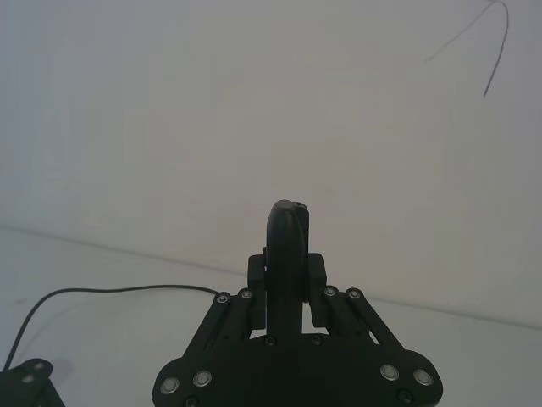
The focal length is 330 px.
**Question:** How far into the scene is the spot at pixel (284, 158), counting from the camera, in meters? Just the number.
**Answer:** 0.488

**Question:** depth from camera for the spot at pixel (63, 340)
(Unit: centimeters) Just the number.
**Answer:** 39.4

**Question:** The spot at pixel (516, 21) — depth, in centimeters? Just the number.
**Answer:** 36.9

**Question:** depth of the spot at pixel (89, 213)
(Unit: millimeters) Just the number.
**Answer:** 617

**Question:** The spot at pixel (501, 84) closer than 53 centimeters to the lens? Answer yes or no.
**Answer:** Yes.

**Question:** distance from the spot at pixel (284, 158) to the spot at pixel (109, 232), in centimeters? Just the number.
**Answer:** 37.0

